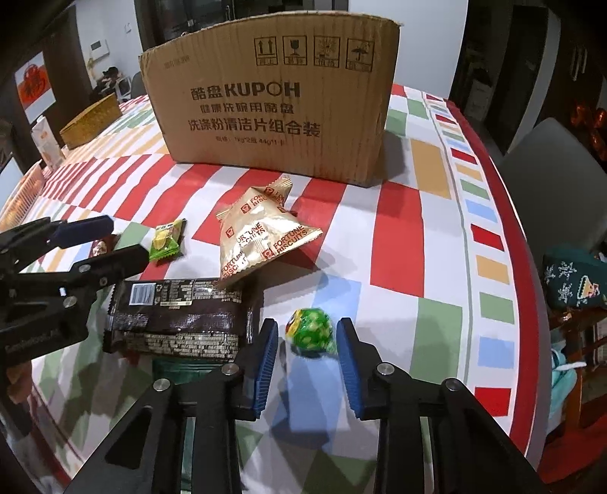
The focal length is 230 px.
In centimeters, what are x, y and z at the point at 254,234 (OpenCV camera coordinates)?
(-3.0, -1.6, 13.4)

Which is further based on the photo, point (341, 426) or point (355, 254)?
point (355, 254)

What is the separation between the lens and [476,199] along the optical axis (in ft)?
0.667

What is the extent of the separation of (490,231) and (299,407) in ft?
0.747

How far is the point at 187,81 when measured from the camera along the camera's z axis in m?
0.139

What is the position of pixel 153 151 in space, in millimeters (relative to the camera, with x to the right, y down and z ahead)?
(-231, -167, 269)

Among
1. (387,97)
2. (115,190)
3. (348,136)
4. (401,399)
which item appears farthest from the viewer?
(115,190)

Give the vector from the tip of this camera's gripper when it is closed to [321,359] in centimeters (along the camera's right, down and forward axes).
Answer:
(0.7, 2.1, 0.1)

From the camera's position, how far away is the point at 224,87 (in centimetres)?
14.3

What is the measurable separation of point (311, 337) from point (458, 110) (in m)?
0.574

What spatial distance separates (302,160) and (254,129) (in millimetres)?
52

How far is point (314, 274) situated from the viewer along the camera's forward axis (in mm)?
160

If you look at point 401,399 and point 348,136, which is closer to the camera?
point 401,399

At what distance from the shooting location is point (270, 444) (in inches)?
4.06

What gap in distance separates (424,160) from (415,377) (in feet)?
0.775

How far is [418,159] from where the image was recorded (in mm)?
235

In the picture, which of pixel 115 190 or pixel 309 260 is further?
pixel 115 190

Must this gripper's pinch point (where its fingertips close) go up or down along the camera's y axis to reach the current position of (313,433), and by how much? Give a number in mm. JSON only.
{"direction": "down", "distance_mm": 61}

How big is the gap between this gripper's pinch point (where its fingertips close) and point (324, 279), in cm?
3.9

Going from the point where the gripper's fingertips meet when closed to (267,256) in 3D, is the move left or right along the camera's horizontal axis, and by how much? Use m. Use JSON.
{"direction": "left", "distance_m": 0.023}

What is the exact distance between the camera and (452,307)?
14.3cm

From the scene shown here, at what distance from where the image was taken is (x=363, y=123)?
147 mm

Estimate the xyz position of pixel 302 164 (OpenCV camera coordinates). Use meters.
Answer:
(-0.004, -0.089, 0.201)

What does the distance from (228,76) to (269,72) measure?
0.036 meters

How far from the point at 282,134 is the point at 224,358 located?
0.570ft

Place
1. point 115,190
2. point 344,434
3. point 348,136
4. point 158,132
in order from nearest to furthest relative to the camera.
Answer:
1. point 344,434
2. point 348,136
3. point 115,190
4. point 158,132

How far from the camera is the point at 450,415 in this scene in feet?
0.167
